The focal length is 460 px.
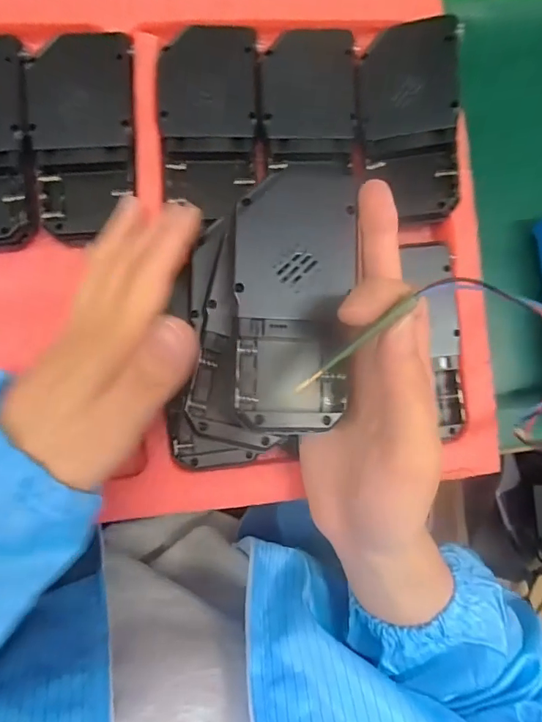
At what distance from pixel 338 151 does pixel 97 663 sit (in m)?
0.315

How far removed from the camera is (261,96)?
272mm

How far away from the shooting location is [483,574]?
27.5 cm

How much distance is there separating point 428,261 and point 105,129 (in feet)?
0.664

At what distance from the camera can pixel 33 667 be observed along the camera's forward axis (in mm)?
240

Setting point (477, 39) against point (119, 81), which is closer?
point (119, 81)

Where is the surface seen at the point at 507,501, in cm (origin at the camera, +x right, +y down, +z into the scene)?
(35.3, 21.0, 68.9)

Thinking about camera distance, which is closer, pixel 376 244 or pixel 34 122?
pixel 376 244

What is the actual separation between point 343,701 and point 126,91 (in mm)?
348

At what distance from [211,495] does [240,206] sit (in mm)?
156

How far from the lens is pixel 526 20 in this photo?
0.339 metres

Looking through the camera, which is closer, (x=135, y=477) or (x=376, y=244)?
(x=376, y=244)

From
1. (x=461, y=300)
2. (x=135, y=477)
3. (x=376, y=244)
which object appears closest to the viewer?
(x=376, y=244)

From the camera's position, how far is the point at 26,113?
25.6 centimetres

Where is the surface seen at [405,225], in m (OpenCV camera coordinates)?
(0.086, -0.087, 0.296)

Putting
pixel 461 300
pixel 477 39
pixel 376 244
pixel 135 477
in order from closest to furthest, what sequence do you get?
pixel 376 244 < pixel 135 477 < pixel 461 300 < pixel 477 39

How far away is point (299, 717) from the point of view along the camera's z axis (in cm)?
22.7

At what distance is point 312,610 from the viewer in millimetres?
267

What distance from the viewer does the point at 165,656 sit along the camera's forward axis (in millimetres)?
264

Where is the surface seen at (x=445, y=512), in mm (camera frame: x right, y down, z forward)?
(265, 230, 701)

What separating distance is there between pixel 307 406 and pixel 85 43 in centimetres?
24.1

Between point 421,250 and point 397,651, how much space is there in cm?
23.0

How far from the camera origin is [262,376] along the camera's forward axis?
214 mm
